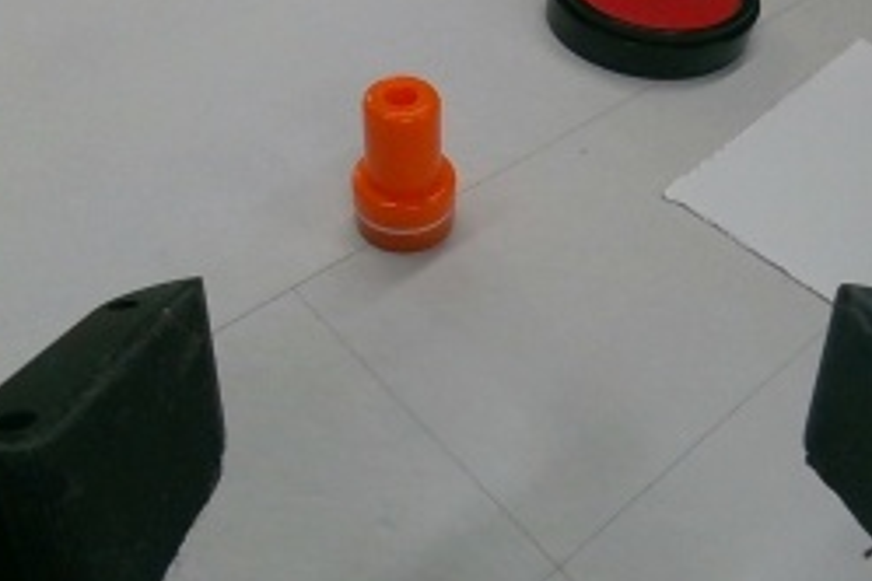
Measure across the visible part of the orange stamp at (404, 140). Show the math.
True size ≈ 4.0 cm
Edges: (404, 75), (404, 250)
Apparent size = 250 − 75 = 175 px
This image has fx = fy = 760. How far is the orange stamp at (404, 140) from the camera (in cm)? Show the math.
Depth = focal length × true size ÷ apparent size = 760 × 4.0 ÷ 175 = 17.4 cm
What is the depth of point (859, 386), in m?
0.09
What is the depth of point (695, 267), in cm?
19.4
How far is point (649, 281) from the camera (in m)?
0.19
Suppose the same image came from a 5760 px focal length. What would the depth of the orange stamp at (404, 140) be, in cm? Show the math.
Depth = focal length × true size ÷ apparent size = 5760 × 4.0 ÷ 175 = 131.7 cm
